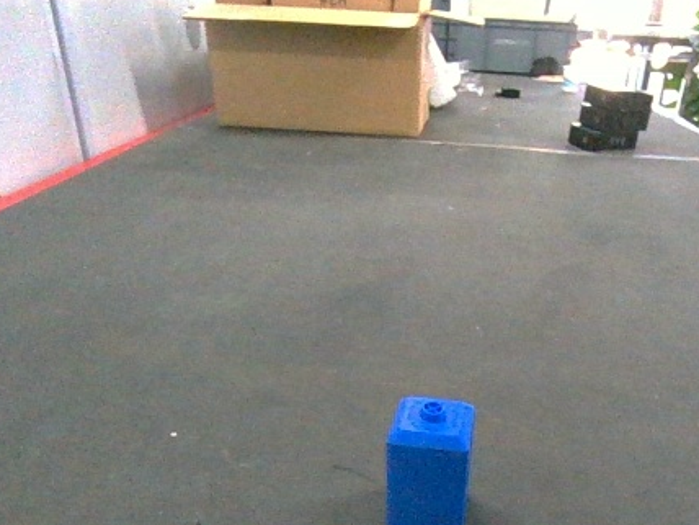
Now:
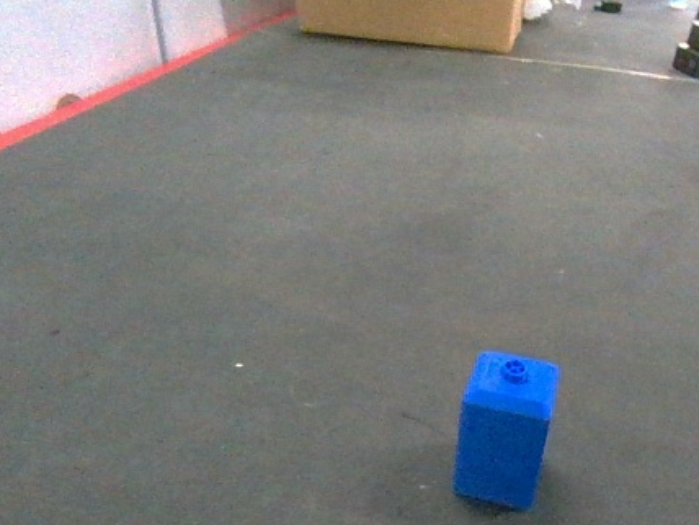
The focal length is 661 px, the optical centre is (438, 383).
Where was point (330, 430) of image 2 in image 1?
[266, 487]
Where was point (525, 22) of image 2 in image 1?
[432, 109]
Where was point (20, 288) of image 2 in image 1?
out of view
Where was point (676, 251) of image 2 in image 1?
[581, 302]
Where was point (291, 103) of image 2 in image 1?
[213, 191]
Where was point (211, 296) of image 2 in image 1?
[142, 373]
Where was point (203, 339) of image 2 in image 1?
[136, 413]
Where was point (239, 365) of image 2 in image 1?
[173, 434]
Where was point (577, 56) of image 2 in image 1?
[481, 137]
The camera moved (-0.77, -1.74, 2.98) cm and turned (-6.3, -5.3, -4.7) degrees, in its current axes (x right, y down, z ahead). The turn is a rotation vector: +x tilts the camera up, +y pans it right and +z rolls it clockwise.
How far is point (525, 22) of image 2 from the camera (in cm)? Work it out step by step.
Same point in image 1: (432, 109)
Lens distortion: small
Without the rotation = (432, 109) rotated by (6.3, 5.3, 4.7) degrees = (522, 21)
Disparity in x = 522 - 525 = -3 px, too small to triangulate
Estimated depth ≈ 171.3 cm
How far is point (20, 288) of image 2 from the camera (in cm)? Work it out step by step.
Same point in image 1: out of view, so can't triangulate
Estimated depth ≈ 51.7 cm
